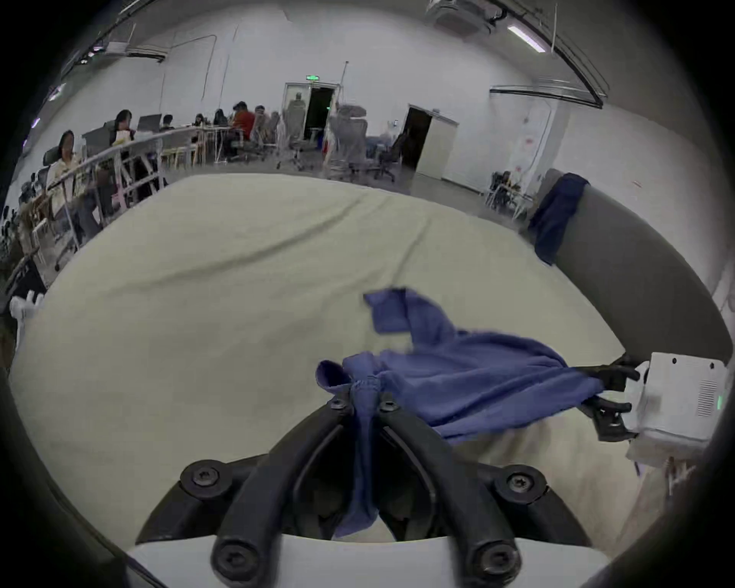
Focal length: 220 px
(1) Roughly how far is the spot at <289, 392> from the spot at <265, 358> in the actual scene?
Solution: 5.1 cm
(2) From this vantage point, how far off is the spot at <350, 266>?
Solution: 40.6 cm
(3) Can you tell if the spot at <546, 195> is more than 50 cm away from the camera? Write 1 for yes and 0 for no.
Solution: 1
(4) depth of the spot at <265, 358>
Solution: 23.1 cm
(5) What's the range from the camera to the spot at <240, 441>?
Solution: 15.4 cm
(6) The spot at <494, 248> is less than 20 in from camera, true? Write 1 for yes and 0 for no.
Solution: 0
